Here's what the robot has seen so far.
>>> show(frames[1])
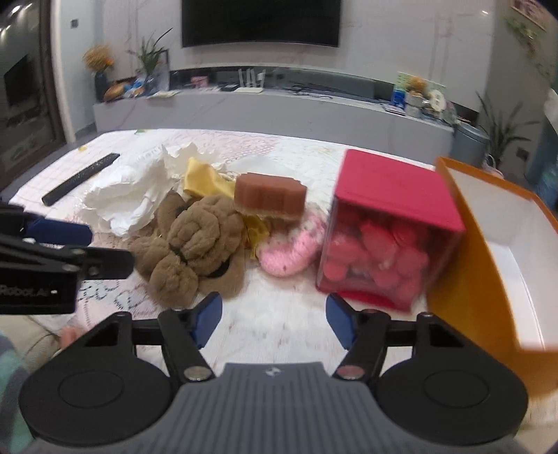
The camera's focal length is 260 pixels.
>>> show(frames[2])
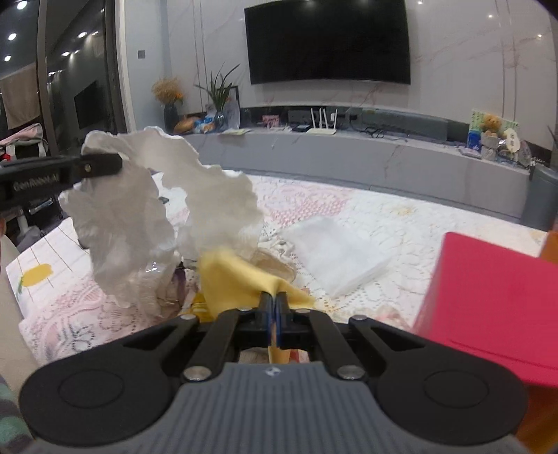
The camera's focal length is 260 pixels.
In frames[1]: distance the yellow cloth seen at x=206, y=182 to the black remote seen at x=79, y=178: 14.5 inches
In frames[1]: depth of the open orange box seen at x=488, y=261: 5.9 inches
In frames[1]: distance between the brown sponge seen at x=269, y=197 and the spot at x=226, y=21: 73.1 inches
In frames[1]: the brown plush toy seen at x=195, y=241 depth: 9.3 inches
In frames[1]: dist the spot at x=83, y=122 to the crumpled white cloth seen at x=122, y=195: 103.6 inches
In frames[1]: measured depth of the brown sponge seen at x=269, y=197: 9.8 inches
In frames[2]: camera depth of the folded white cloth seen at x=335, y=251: 13.4 inches
